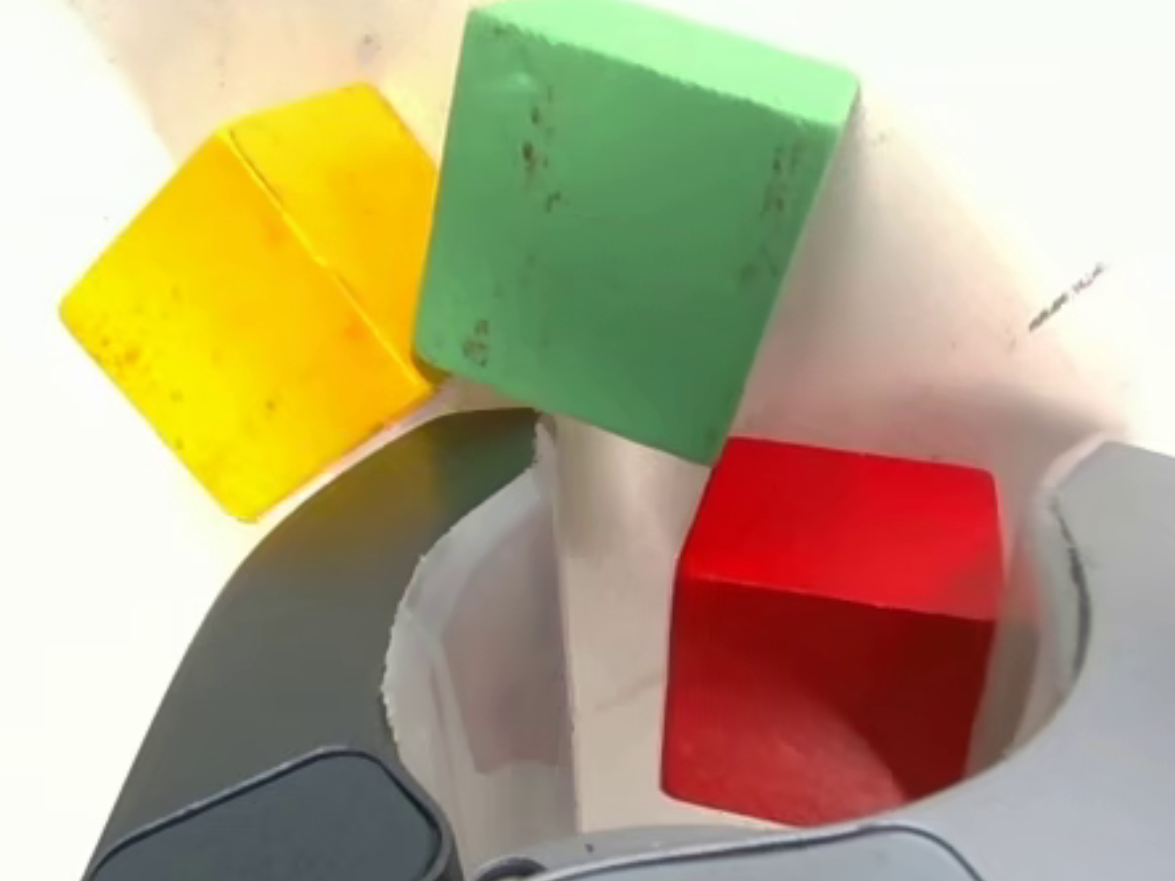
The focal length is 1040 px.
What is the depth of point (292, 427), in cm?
13.5
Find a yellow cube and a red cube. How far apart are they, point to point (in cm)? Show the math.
Yellow cube: at (250, 289), depth ≈ 12.7 cm
Red cube: at (832, 625), depth ≈ 12.0 cm
Difference across the image ≈ 8.1 cm
Depth difference = 12.7 - 12.0 = 0.7 cm
Straight-line distance = √(difference across the image² + depth difference²) = √(8.1² + 0.7²) = 8.1 cm
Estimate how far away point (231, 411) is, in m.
0.137
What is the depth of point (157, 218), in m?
0.126
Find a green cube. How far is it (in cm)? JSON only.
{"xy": [620, 210], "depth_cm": 11.0}
